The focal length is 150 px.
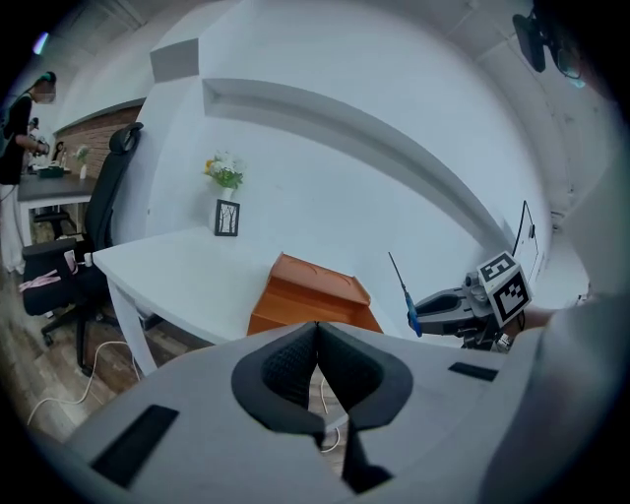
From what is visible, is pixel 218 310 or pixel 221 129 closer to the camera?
pixel 218 310

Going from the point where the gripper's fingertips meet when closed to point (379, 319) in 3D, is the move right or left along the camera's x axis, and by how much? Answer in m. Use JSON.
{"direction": "right", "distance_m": 0.217}

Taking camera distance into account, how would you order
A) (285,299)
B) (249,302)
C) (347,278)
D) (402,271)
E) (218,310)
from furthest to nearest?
(402,271) > (347,278) > (285,299) > (249,302) > (218,310)

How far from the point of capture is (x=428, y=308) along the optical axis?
0.741ft

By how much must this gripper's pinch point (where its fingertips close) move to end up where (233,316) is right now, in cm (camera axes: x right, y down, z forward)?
(-18.3, 8.5, 16.9)

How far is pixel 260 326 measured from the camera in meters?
0.230

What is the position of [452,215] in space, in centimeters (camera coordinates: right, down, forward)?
(113.8, -30.9, 96.8)

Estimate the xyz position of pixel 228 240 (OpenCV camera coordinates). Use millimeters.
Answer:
(-420, -54, 654)

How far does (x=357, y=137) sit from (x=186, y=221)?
4.096ft

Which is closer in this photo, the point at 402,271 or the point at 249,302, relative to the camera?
the point at 249,302

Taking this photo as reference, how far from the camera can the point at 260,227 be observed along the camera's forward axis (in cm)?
83.5

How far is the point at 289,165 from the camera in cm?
79.3

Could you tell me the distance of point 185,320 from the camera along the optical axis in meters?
0.211

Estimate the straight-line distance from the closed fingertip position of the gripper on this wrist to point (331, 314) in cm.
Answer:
32.9

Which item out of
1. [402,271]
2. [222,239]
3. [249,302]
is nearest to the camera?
[249,302]

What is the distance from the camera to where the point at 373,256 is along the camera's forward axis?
3.135ft

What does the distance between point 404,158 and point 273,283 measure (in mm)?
1132

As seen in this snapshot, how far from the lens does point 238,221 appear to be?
0.807m

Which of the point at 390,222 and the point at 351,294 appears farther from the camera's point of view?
the point at 390,222

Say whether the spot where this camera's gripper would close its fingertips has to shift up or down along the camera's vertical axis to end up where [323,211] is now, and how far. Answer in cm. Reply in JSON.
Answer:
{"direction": "up", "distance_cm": 29.6}

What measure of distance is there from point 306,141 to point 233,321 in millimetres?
965

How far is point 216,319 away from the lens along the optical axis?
0.820ft

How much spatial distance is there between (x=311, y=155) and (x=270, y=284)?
31.10 inches

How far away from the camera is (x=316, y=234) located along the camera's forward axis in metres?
0.884

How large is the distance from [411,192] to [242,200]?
1.114 metres

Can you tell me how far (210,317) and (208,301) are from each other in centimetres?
5.0

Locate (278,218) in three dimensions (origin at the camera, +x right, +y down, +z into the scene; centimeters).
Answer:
(-22.2, -19.8, 83.9)
